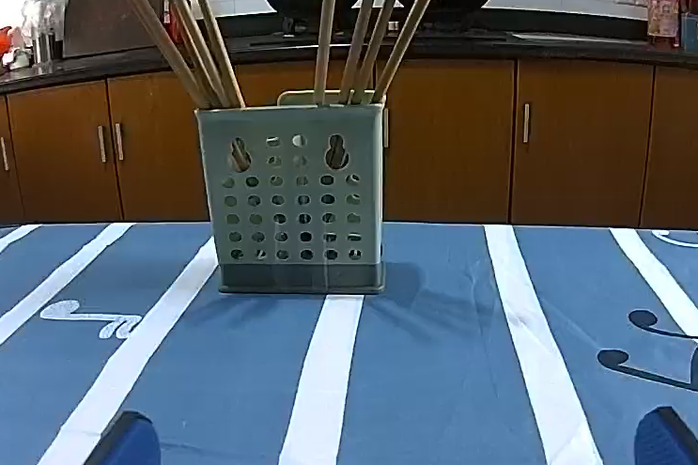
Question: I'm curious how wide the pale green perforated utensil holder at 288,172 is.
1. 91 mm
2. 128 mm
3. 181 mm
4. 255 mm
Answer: 2. 128 mm

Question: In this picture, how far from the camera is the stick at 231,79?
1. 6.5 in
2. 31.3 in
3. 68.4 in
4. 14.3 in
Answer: 4. 14.3 in

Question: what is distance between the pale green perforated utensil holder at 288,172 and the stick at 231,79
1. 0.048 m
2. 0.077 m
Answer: 2. 0.077 m

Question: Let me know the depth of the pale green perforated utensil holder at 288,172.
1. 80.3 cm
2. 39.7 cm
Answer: 2. 39.7 cm

